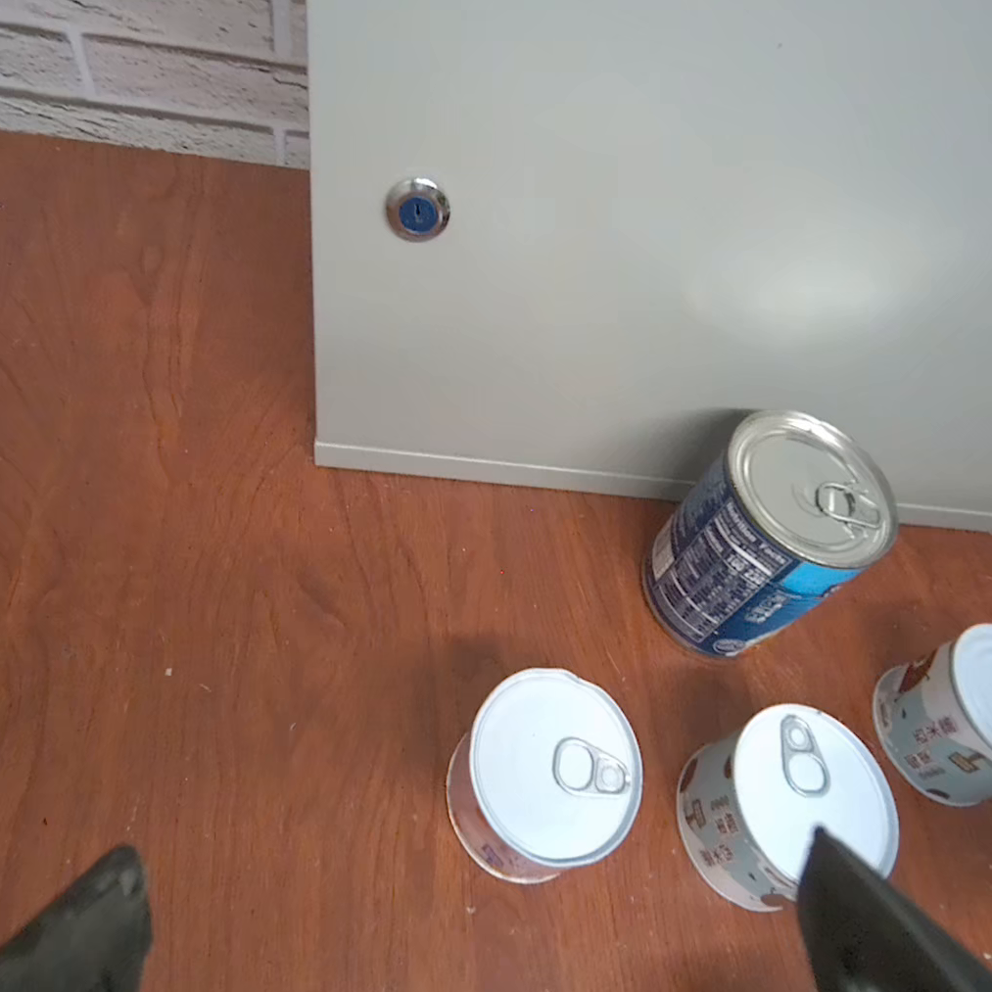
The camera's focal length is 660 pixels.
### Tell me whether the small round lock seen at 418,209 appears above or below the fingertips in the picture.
above

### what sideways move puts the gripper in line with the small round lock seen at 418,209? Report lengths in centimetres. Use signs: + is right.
-2.0

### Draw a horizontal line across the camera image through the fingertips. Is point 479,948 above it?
no

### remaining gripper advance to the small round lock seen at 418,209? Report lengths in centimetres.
22.5

